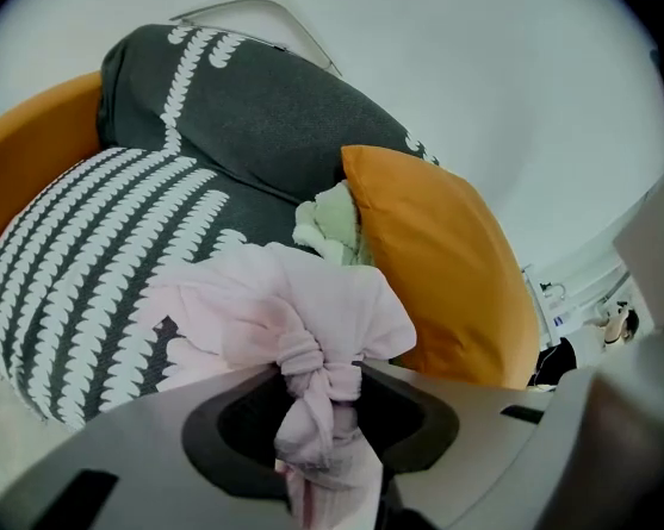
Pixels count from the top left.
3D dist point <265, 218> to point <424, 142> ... 439 mm
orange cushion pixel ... <433, 259>
